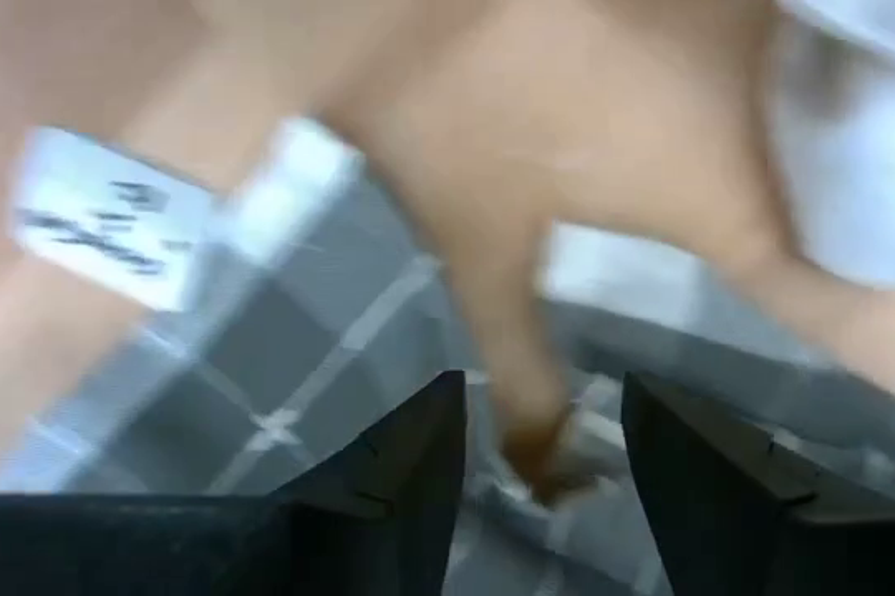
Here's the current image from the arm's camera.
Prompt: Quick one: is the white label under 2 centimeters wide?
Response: No.

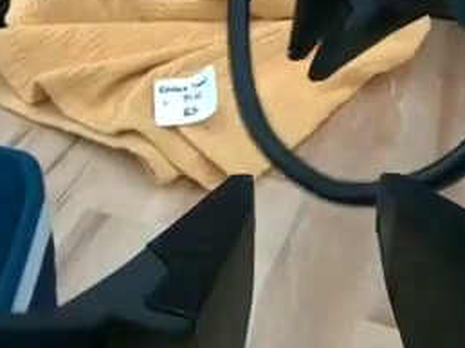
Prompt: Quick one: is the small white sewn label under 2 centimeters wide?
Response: No.

